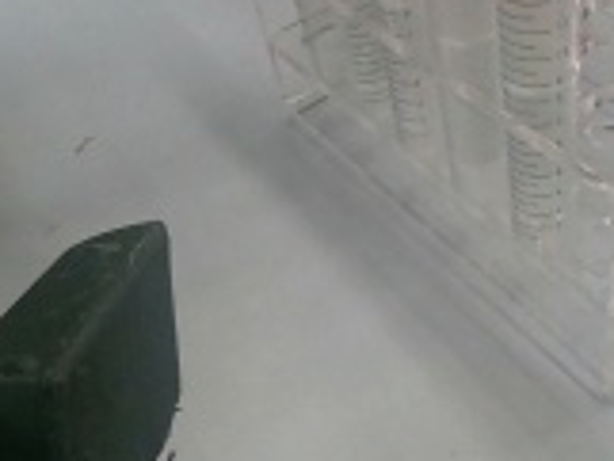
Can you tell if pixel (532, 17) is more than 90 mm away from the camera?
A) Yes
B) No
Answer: A) Yes
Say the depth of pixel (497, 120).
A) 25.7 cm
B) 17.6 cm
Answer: B) 17.6 cm
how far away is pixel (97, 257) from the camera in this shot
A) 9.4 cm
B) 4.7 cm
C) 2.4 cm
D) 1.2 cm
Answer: A) 9.4 cm
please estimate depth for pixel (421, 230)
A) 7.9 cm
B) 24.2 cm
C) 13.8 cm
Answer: B) 24.2 cm
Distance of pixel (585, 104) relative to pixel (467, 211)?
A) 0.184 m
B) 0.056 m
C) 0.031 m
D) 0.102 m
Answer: B) 0.056 m
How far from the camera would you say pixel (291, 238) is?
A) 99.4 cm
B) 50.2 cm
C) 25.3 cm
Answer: C) 25.3 cm
